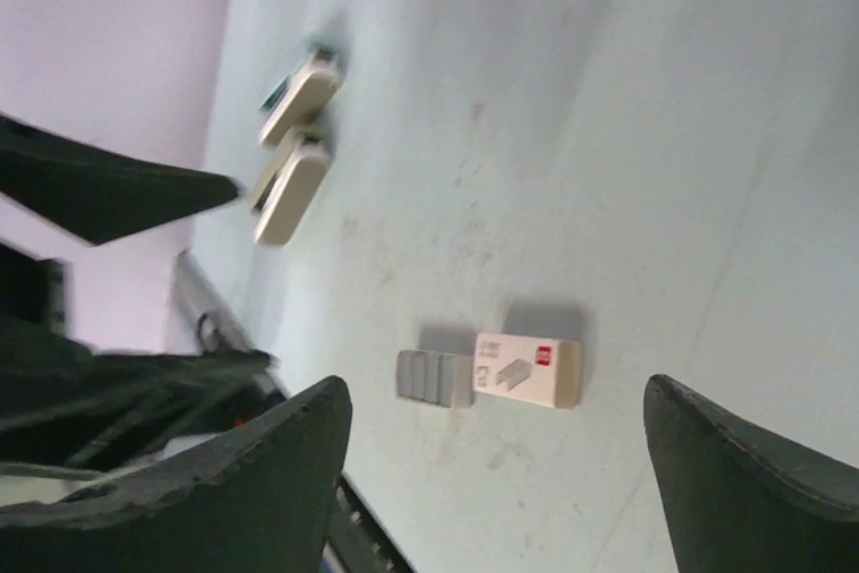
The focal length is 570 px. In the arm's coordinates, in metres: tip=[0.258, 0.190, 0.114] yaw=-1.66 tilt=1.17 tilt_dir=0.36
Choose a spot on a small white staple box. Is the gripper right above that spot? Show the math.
Small white staple box: pixel (525, 366)
Going straight down, the gripper lands at: (687, 380)
Gap right in the image ~ -0.071 m
Gap up in the image ~ 0.007 m
Image right, in the arm's axes = (cos(yaw), sin(yaw)) = (cos(-1.66), sin(-1.66)) = (-0.089, -0.996)
Image up, in the arm's axes = (-sin(yaw), cos(yaw)) = (0.996, -0.089)
Move = gap right * image right + gap up * image up = -0.071 * (-0.089, -0.996) + 0.007 * (0.996, -0.089) = (0.013, 0.070) m
Goal = tip + move = (0.258, 0.190) + (0.013, 0.070) = (0.271, 0.260) m
Distance to move = sqrt(0.013**2 + 0.070**2) = 0.071 m
Lined up (within 0.02 m)? 0.071 >= 0.02, so no
